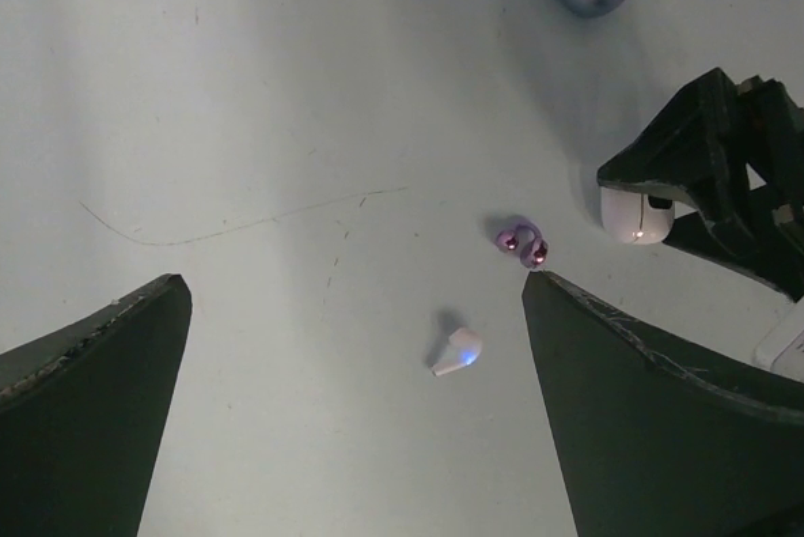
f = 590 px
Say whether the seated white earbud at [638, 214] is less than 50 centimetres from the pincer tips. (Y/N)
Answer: Y.
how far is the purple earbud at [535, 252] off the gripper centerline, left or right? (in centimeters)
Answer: Right: 10.0 centimetres.
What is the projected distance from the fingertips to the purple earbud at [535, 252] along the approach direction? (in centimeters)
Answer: 11.3 centimetres.
